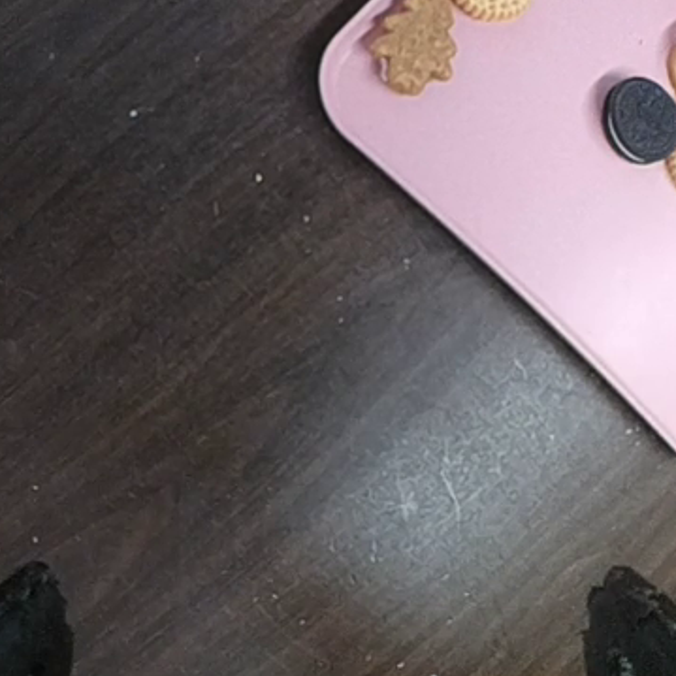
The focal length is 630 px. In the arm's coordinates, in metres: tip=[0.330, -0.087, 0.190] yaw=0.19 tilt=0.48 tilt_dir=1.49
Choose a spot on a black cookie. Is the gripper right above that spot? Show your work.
Black cookie: at (641, 117)
Spot straight below the gripper: (269, 418)
Error right in the image ≈ 0.186 m
Error up in the image ≈ 0.147 m
Image right, in the arm's axes = (cos(yaw), sin(yaw)) = (cos(0.19), sin(0.19)) = (0.982, 0.189)
Image up, in the arm's axes = (-sin(yaw), cos(yaw)) = (-0.189, 0.982)
Move = error right * image right + error up * image up = 0.186 * (0.982, 0.189) + 0.147 * (-0.189, 0.982) = (0.155, 0.180) m
Target = tip + move = (0.330, -0.087) + (0.155, 0.180) = (0.485, 0.093) m
Length of the move = sqrt(0.155^2 + 0.180^2) = 0.238 m
Lined up (within 0.02 m)? 0.238 >= 0.02, so no
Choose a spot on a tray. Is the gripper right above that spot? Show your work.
Tray: at (658, 283)
Spot straight below the gripper: (269, 418)
Error right in the image ≈ 0.203 m
Error up in the image ≈ 0.062 m
Image right, in the arm's axes = (cos(yaw), sin(yaw)) = (cos(0.19), sin(0.19)) = (0.982, 0.189)
Image up, in the arm's axes = (-sin(yaw), cos(yaw)) = (-0.189, 0.982)
Move = error right * image right + error up * image up = 0.203 * (0.982, 0.189) + 0.062 * (-0.189, 0.982) = (0.188, 0.099) m
Target = tip + move = (0.330, -0.087) + (0.188, 0.099) = (0.518, 0.012) m
Length of the move = sqrt(0.188^2 + 0.099^2) = 0.212 m
Lined up (within 0.02 m)? 0.212 >= 0.02, so no
